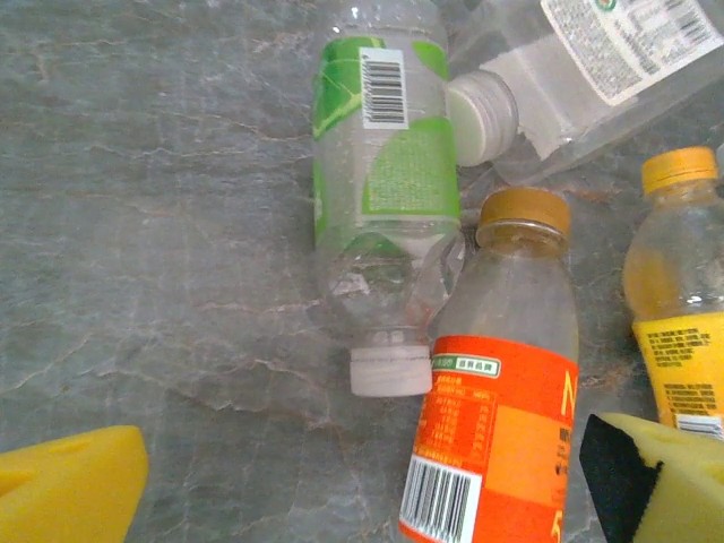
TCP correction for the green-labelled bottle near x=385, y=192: right 1 centimeter; up 3 centimeters
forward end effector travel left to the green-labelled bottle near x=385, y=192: 9 centimeters
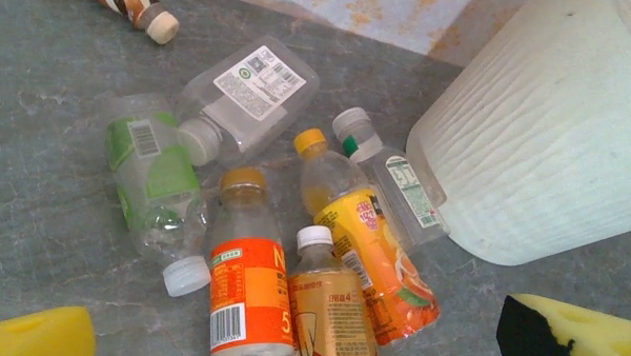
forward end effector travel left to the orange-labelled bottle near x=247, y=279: 16 centimeters
